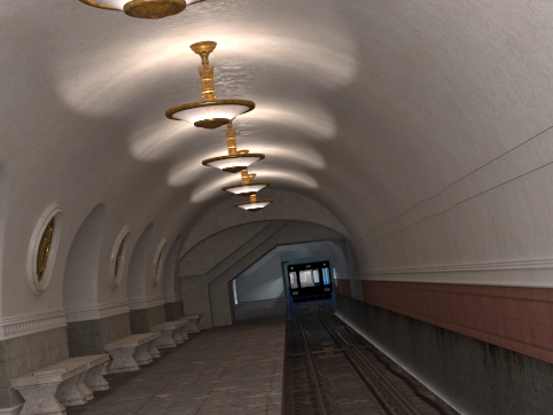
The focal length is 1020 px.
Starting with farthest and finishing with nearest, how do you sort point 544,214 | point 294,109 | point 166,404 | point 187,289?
1. point 187,289
2. point 294,109
3. point 166,404
4. point 544,214

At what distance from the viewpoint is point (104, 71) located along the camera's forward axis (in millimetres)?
11107

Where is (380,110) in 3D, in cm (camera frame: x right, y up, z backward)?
(128, 120, -1253)

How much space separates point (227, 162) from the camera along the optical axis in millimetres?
15849

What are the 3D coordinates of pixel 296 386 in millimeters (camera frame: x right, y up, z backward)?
(429, -3817, -21614)

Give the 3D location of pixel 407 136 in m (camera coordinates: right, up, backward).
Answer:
(1.63, 0.87, -12.57)

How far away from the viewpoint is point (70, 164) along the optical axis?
13269 mm

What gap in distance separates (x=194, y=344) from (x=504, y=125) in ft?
53.3

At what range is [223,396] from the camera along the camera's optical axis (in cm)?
1214

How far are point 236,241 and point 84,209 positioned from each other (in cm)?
1606

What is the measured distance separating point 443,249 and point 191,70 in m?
4.36

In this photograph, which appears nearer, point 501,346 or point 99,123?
point 501,346

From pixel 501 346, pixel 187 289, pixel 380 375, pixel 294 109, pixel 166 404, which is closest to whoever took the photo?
pixel 501 346

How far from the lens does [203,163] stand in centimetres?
1601

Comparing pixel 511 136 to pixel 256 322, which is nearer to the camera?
pixel 511 136

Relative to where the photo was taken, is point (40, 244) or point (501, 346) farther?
point (40, 244)

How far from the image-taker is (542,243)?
8715 mm

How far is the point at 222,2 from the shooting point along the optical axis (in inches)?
385

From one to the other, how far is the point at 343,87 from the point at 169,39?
2594mm

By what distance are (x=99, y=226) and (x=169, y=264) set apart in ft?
40.7

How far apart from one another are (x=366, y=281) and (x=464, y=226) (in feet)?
56.0

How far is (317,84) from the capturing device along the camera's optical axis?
13.0 meters

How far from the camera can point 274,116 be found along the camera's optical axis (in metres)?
16.5
